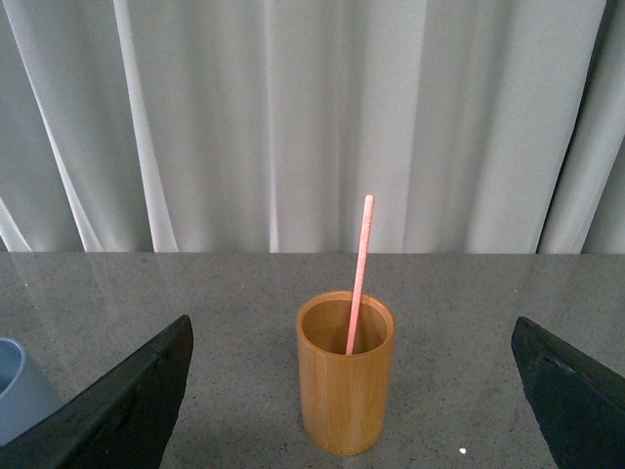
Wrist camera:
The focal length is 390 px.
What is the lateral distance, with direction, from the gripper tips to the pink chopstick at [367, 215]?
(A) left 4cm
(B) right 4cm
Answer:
(B)
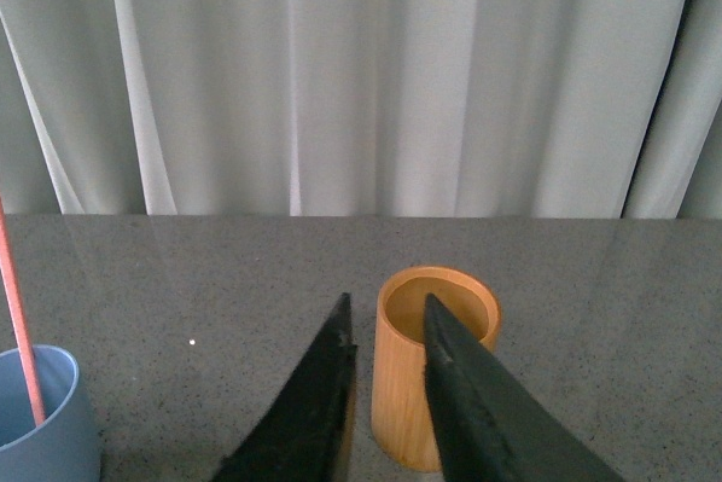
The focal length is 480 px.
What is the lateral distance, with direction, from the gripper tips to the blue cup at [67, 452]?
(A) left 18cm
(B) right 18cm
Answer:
(A)
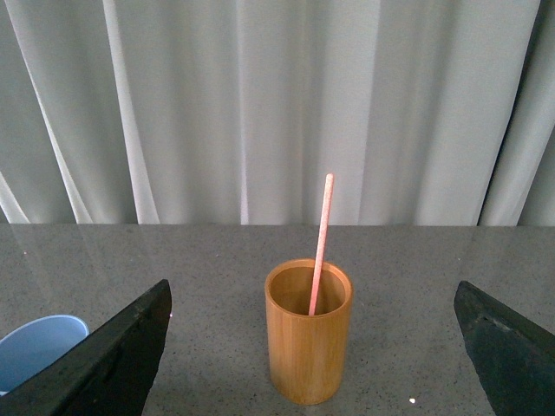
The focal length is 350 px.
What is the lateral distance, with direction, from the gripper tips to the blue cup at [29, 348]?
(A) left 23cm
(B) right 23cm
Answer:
(A)
